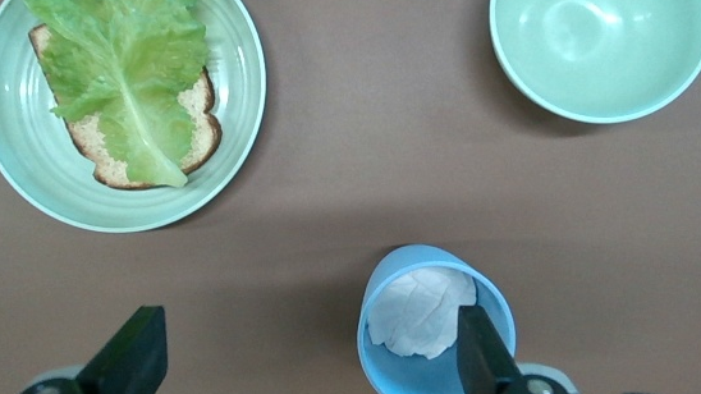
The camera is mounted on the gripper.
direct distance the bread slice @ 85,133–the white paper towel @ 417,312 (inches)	9.9
